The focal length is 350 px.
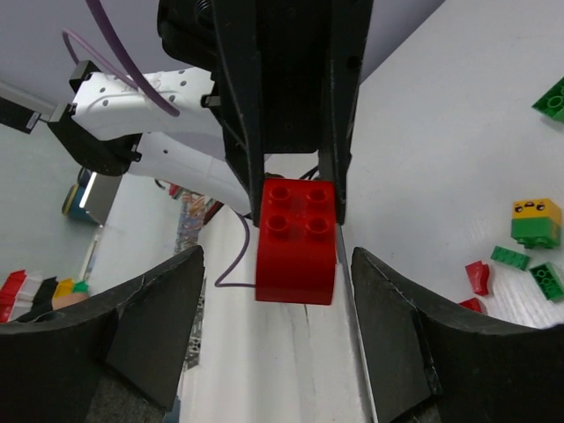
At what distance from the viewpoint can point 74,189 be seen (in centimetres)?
261.0

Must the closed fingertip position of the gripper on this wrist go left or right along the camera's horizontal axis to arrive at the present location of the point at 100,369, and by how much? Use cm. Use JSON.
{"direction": "left", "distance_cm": 3.2}

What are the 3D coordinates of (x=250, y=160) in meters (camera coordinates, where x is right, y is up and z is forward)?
(-0.019, 0.023, 0.167)

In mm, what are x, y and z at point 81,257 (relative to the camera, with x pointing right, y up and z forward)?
(-1483, -344, 2450)

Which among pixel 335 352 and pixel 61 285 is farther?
pixel 61 285

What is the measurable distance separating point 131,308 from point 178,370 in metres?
0.045

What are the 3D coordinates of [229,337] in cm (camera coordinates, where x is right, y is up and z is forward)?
(-13.5, -29.0, 78.4)

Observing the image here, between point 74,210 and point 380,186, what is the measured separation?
8.698ft

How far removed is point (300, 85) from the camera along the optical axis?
204 millimetres

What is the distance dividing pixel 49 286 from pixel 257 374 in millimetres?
2000

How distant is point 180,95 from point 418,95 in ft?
1.294

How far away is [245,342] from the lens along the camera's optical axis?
2.374 ft

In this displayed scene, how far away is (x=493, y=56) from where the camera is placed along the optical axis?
0.471m

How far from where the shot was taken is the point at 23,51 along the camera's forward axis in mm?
668

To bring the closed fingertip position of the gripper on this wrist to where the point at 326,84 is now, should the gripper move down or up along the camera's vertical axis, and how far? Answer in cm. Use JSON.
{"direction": "up", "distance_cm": 8.7}

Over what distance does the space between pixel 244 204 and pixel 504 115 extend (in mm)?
380

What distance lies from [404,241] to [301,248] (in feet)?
1.247

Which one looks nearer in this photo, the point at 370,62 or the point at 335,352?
the point at 335,352

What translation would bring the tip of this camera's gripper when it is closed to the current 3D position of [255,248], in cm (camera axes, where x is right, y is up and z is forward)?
(-7.6, -7.4, 68.2)

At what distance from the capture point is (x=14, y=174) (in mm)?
2461

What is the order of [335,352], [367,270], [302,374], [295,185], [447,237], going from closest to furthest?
1. [367,270]
2. [295,185]
3. [447,237]
4. [335,352]
5. [302,374]

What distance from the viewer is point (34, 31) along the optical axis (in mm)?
641

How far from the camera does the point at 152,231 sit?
268.3cm

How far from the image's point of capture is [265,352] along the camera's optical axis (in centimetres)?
65.5

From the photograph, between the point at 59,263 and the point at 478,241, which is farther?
the point at 59,263

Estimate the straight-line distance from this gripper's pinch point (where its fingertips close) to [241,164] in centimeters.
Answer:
8.2

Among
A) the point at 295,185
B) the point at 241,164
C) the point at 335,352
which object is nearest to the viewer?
the point at 295,185
